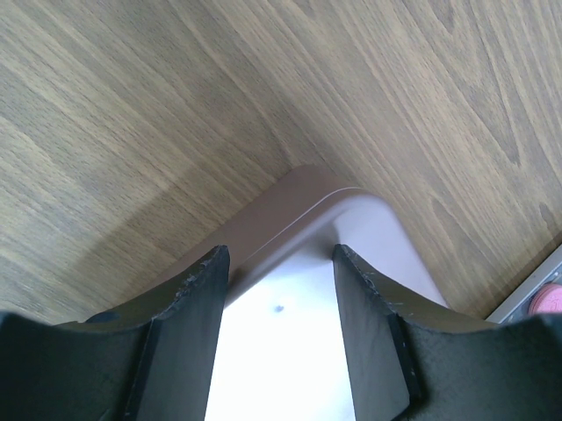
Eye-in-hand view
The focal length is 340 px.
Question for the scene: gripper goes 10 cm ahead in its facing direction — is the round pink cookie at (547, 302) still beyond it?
no

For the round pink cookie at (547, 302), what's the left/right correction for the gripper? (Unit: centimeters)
right 24.9 cm

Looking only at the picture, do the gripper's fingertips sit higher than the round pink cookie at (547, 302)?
yes

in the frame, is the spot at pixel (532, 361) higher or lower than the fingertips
lower

